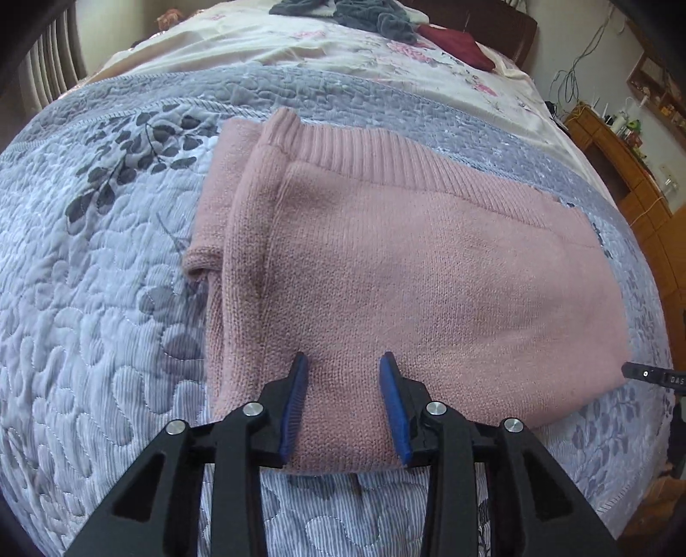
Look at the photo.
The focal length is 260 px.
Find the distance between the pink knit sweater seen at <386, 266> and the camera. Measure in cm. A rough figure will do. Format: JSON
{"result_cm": 15}
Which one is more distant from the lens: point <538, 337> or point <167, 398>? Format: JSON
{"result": "point <538, 337>"}
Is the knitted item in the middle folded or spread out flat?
It is partly folded, with layers doubled over at its left side.
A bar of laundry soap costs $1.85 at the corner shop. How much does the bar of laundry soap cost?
$1.85
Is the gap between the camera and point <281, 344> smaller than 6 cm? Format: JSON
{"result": false}
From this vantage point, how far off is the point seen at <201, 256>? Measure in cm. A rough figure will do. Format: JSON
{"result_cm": 12}
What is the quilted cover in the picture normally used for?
It is normally used to cover a bed and keep it neat or warm.
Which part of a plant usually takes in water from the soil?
The roots
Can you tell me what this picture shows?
A robot gripper with blue pads is held over a pink knitted garment lying on a bed with a quilted grey-blue cover, with wooden furniture off to the right.
